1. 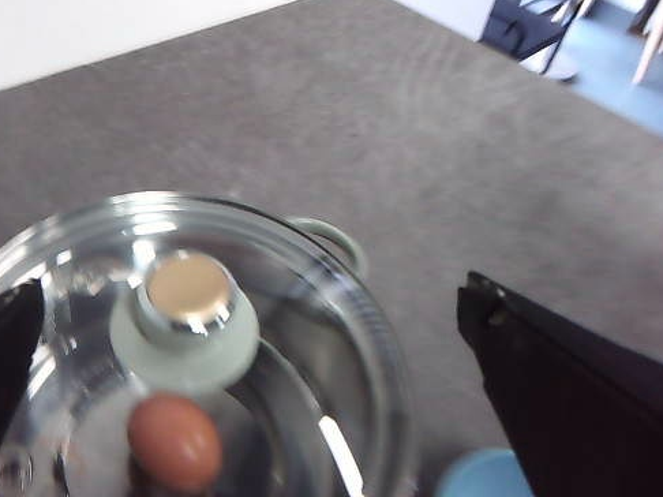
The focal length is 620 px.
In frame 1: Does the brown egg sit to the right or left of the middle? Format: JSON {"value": "left"}
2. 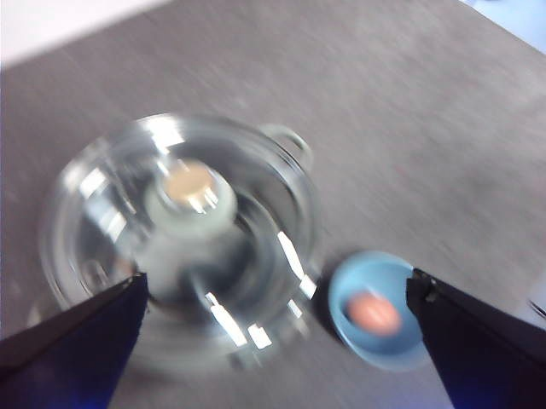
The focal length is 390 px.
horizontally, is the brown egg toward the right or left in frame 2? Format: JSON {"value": "right"}
